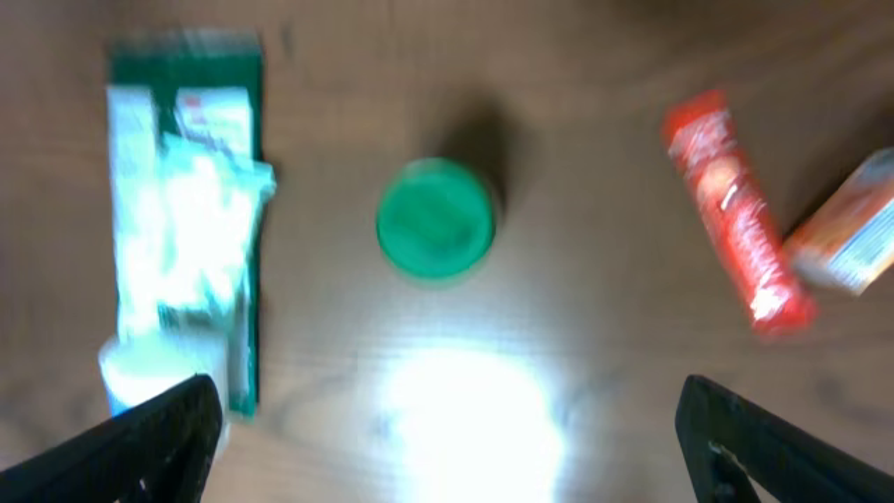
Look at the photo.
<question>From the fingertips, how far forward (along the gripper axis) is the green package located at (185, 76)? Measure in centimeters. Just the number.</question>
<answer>30</answer>
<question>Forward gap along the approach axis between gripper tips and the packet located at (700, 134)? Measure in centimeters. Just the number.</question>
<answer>21</answer>
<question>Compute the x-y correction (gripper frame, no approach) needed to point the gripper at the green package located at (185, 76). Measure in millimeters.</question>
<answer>203 left and 49 up</answer>
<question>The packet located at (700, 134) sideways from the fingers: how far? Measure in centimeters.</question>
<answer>16 right</answer>
